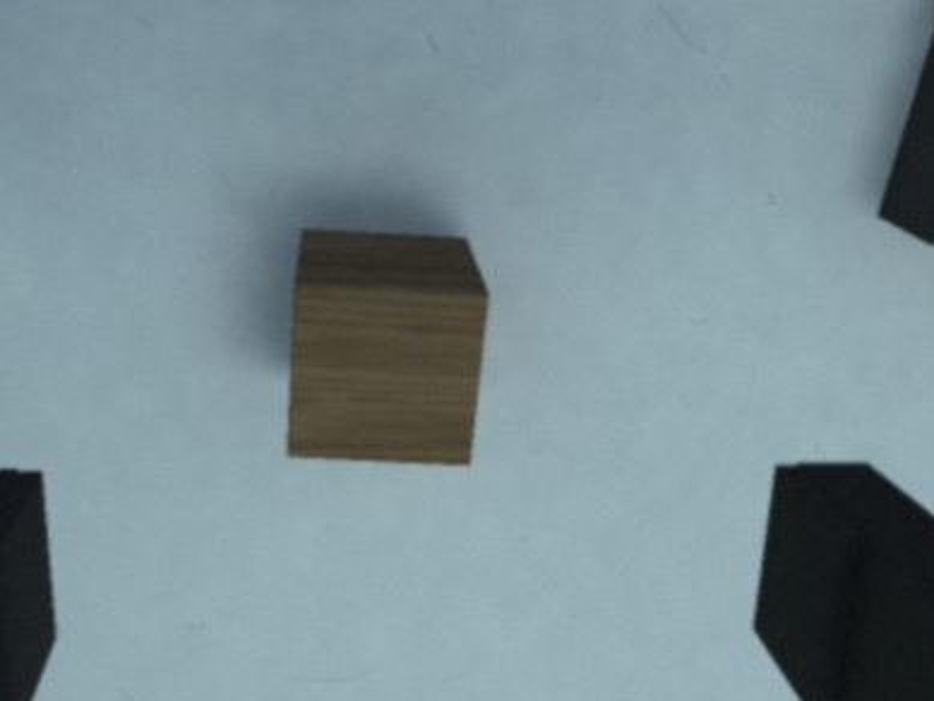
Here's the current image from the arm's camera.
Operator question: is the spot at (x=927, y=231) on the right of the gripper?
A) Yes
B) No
A
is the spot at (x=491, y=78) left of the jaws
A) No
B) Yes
A
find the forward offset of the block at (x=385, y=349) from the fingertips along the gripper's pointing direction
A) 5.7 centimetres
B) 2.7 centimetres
A
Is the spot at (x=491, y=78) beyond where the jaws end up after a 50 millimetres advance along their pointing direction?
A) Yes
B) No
A
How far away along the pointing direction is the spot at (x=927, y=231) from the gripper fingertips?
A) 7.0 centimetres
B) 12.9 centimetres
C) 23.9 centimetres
A
